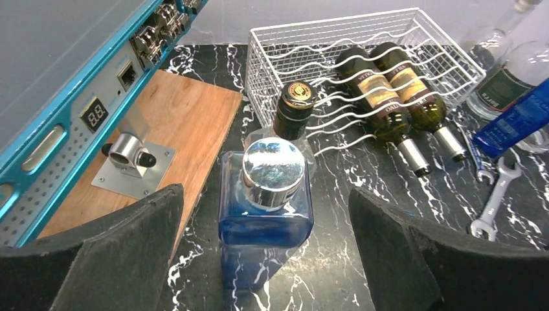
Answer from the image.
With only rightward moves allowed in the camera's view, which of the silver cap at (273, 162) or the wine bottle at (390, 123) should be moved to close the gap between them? The silver cap
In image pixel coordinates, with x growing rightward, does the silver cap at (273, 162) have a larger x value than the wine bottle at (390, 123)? No
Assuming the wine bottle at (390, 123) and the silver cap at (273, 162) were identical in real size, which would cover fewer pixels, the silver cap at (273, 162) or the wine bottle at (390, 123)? The wine bottle
